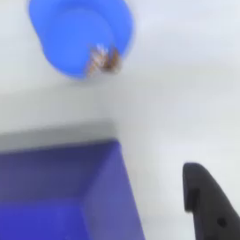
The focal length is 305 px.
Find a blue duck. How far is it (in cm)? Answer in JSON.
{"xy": [79, 25], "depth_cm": 22.8}
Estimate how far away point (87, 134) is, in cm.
25.9
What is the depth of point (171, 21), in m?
0.23
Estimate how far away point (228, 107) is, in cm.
23.2
